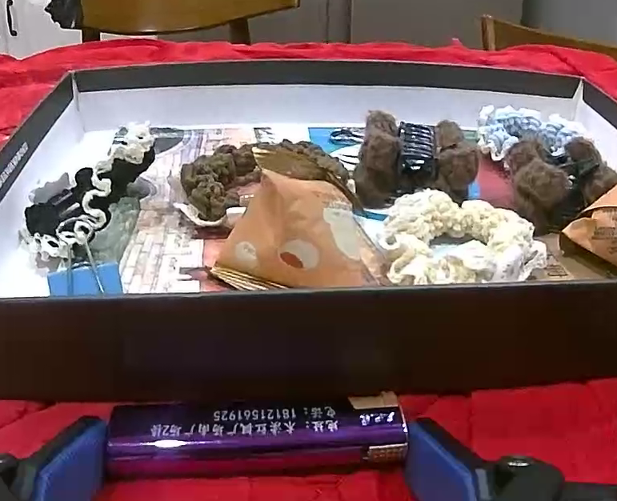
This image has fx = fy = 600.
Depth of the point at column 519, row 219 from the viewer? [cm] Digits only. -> 22.8
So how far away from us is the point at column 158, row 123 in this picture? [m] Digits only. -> 0.333
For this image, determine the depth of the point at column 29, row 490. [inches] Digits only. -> 3.7
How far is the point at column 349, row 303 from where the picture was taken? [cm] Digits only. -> 15.3
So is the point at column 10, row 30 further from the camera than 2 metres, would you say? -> Nope
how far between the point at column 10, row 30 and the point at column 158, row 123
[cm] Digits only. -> 153.0
